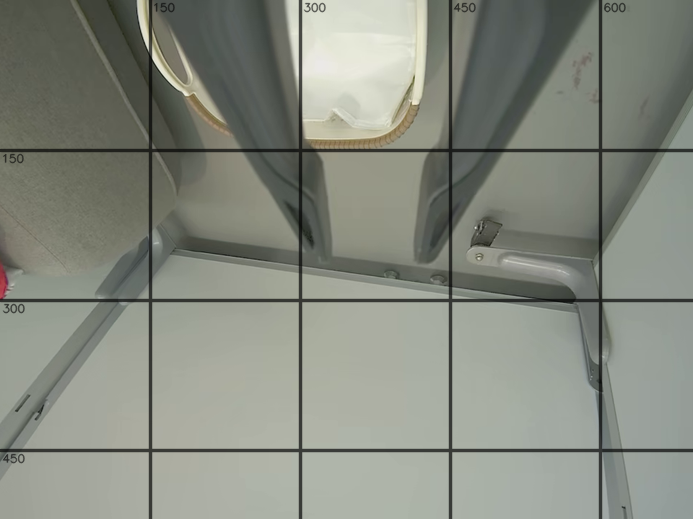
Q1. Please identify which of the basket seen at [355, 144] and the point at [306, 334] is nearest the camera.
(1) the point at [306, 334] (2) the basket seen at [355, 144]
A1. (2) the basket seen at [355, 144]

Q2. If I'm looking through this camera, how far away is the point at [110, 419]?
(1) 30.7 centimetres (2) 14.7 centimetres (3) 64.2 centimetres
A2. (3) 64.2 centimetres

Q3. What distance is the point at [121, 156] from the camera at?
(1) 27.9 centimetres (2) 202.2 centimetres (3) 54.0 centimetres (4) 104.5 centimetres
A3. (3) 54.0 centimetres

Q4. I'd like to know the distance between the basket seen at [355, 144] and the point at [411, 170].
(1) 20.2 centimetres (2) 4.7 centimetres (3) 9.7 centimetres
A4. (1) 20.2 centimetres

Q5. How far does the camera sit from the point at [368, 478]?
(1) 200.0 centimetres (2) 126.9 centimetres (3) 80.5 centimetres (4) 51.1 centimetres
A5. (4) 51.1 centimetres

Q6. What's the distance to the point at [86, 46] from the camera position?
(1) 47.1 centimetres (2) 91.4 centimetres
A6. (1) 47.1 centimetres

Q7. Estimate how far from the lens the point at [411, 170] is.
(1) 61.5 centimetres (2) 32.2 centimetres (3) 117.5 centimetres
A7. (1) 61.5 centimetres

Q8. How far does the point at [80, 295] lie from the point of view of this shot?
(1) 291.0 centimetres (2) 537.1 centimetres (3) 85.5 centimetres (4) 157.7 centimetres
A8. (3) 85.5 centimetres

